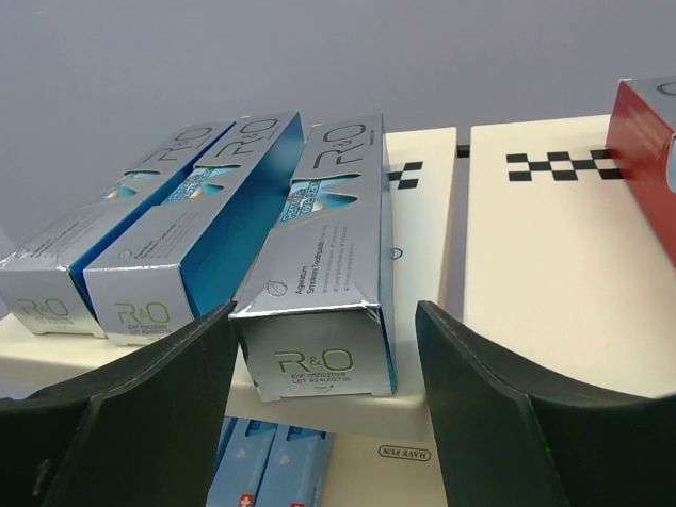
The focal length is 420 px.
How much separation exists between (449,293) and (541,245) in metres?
0.050

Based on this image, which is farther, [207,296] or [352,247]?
[207,296]

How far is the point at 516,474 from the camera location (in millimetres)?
66

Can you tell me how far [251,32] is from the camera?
0.384 metres

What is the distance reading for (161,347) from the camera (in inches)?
3.99

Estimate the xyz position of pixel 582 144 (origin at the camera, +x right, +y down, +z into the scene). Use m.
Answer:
(0.158, -0.071, 0.267)

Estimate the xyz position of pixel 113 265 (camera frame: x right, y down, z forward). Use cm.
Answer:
(-9.2, 0.5, 17.1)

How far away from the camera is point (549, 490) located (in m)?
0.060

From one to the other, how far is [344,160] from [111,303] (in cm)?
12.8

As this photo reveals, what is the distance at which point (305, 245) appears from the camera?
0.153m

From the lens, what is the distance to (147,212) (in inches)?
8.29

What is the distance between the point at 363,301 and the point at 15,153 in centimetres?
51.5

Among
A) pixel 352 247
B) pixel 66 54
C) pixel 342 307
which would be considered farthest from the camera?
pixel 66 54

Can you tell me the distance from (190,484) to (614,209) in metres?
0.220

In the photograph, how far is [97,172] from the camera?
0.473m

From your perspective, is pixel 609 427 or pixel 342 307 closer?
pixel 609 427

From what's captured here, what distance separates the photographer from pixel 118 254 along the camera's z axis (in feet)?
0.584

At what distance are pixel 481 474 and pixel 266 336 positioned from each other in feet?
0.236

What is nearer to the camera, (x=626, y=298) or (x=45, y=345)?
(x=626, y=298)

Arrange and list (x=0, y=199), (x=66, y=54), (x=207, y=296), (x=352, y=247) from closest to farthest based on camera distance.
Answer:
1. (x=352, y=247)
2. (x=207, y=296)
3. (x=66, y=54)
4. (x=0, y=199)

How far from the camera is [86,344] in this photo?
192 millimetres

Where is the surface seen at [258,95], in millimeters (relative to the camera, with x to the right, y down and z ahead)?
(-79, -158, 418)
